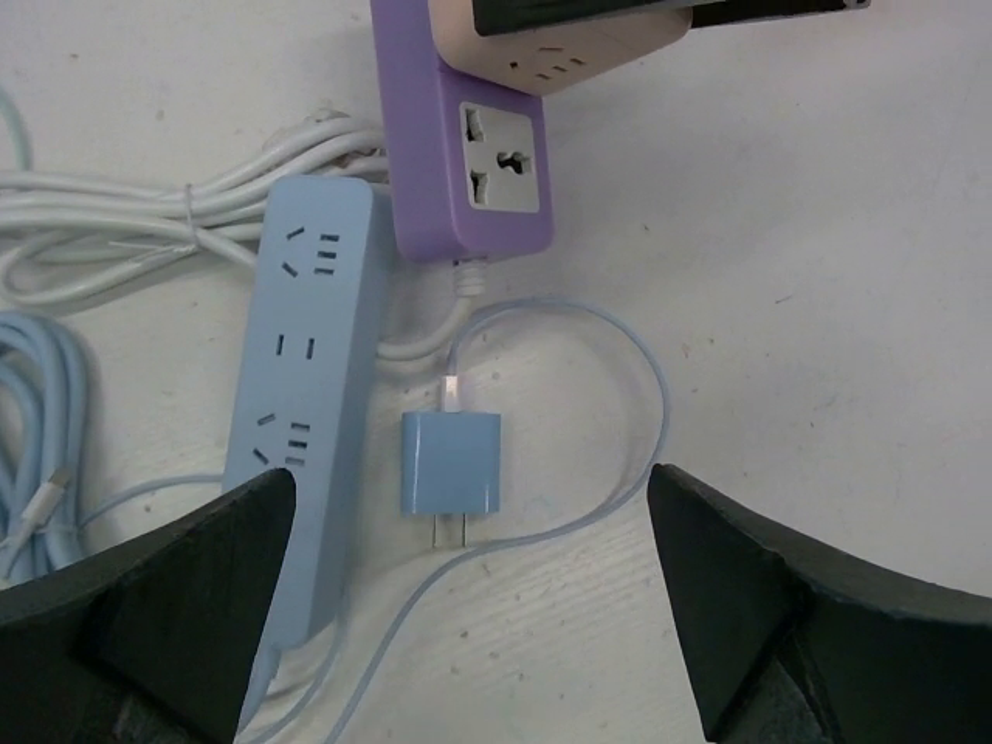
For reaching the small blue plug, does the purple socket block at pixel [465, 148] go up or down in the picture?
down
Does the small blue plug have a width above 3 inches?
No.
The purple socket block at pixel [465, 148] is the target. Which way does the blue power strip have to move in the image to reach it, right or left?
right
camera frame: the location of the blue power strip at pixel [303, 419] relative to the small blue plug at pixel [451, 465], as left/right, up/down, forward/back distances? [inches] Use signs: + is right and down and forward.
-2.2, -0.8, -0.7
